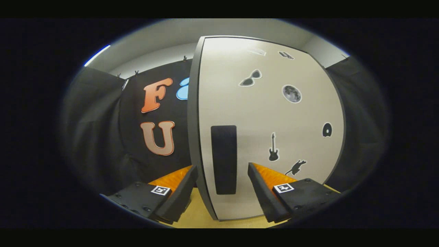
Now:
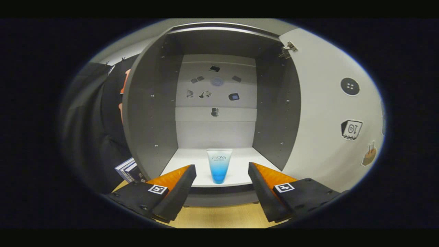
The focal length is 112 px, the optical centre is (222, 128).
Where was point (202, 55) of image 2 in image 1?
hidden
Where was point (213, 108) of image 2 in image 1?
hidden
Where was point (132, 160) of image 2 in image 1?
hidden
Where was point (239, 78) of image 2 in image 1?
hidden
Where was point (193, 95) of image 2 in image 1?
hidden
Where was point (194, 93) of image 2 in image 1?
hidden
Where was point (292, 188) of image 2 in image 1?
on the gripper
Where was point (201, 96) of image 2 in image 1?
hidden
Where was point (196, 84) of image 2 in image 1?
hidden
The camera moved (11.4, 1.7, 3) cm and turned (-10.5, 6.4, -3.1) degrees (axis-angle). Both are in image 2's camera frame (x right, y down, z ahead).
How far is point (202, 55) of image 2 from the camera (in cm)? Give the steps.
Match in image 1: hidden, so can't triangulate
Depth by eye ≈ 45.3 cm
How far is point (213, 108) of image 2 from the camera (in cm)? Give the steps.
Match in image 1: hidden, so can't triangulate
Depth by eye ≈ 50.8 cm
